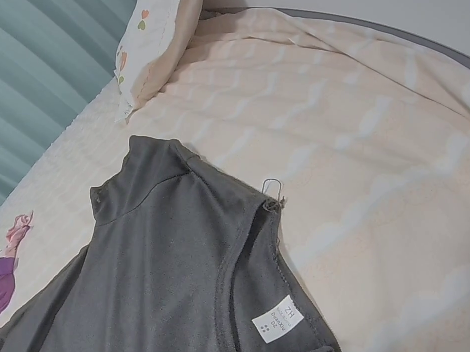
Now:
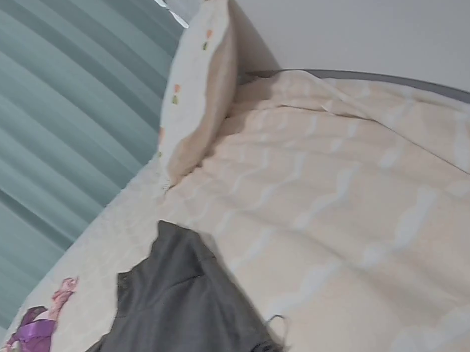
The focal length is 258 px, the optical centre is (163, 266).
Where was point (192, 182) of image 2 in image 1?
[158, 104]
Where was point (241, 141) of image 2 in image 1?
[209, 66]
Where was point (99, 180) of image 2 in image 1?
[44, 123]
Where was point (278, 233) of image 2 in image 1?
[259, 131]
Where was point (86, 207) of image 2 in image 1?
[29, 150]
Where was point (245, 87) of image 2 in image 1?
[207, 22]
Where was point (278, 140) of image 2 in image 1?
[247, 65]
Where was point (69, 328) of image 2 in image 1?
[34, 259]
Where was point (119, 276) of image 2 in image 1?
[93, 191]
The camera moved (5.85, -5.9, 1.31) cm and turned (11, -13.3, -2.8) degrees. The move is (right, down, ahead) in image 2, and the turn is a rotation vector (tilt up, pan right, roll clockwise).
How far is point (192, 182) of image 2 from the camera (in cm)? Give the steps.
Same point in image 1: (158, 104)
Lens distortion: too large to triangulate
Estimated depth ≈ 47.5 cm
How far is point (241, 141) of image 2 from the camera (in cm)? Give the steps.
Same point in image 1: (209, 66)
Lens distortion: too large to triangulate
Estimated depth ≈ 42.4 cm
